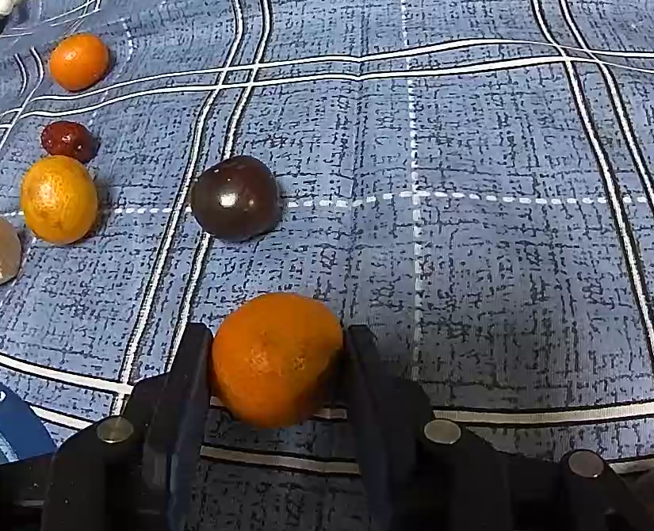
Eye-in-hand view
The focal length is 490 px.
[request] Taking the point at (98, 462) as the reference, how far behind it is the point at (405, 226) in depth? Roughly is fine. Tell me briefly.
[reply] Around 3 inches deeper.
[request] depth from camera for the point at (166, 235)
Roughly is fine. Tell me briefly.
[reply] It's about 7 inches away.
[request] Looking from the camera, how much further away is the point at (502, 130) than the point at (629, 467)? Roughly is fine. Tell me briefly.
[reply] That's about 3 inches.
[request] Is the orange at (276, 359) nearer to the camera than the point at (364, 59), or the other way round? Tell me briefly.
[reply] The orange at (276, 359) is the nearer one.
